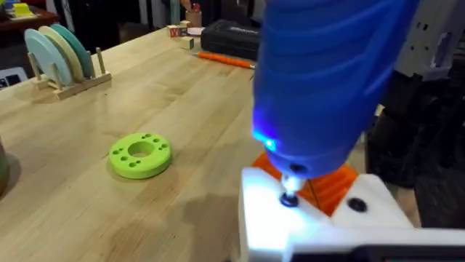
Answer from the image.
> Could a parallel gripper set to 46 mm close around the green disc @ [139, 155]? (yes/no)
no
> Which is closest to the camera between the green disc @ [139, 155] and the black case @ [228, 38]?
The green disc is in front.
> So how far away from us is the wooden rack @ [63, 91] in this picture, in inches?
The depth is 20.4 in.
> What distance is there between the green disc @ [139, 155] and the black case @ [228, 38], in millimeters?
Approximately 496 mm.
